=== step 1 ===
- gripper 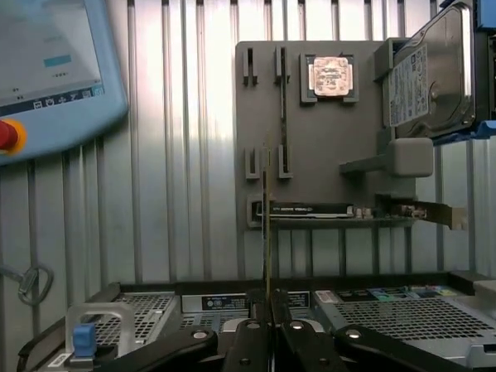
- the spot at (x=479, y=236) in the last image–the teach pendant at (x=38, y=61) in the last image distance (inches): 21.2
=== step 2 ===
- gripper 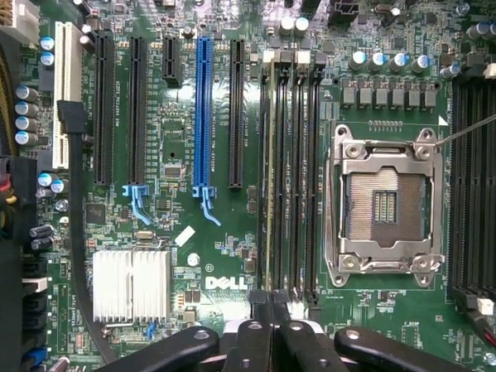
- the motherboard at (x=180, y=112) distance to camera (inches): 8.1
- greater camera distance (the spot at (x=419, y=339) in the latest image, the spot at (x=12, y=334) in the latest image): spot at (x=419, y=339) in the latest image
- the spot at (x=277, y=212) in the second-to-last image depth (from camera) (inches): 11.8
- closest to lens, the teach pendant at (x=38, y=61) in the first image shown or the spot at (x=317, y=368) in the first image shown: spot at (x=317, y=368) in the first image shown
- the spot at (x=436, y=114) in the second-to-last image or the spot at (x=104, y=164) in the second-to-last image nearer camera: spot at (x=436, y=114) in the second-to-last image
